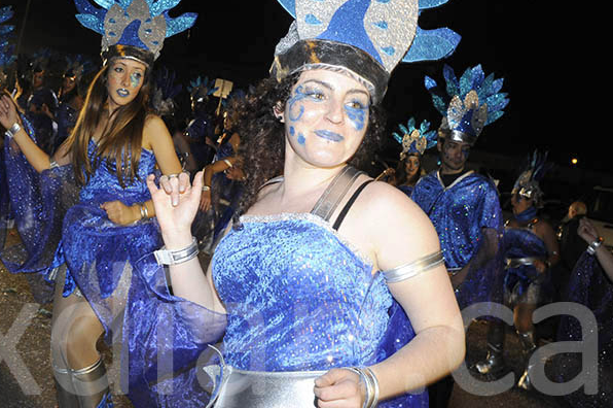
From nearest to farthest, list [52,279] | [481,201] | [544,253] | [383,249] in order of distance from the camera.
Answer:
[383,249], [52,279], [481,201], [544,253]

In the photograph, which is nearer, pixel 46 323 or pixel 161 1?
pixel 161 1

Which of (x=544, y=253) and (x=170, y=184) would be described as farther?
(x=544, y=253)

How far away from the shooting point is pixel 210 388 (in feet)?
7.35

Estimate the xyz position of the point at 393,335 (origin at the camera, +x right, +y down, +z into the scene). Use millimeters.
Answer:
(234, 355, 1889)

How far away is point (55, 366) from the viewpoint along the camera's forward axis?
3398mm

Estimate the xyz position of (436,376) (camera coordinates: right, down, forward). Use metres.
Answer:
(0.32, 0.42, 1.72)

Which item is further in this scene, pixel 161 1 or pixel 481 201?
pixel 481 201

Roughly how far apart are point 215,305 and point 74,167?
1.86 m

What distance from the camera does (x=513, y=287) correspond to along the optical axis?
7389 mm

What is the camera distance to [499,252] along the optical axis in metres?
5.91

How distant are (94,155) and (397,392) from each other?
2.47 m

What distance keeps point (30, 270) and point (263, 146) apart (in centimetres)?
234

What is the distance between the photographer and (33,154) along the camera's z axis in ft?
12.5

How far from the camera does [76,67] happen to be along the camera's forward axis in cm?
1266

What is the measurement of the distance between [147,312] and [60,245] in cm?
157

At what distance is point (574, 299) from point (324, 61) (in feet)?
13.6

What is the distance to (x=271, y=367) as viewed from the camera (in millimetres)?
1843

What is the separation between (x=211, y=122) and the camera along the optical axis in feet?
42.6

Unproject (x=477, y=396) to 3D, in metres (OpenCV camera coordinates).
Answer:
(1.49, 1.68, 6.20)

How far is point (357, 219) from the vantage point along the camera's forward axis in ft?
6.00

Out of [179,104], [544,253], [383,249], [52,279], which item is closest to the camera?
[383,249]

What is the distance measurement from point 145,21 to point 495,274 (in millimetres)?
3788
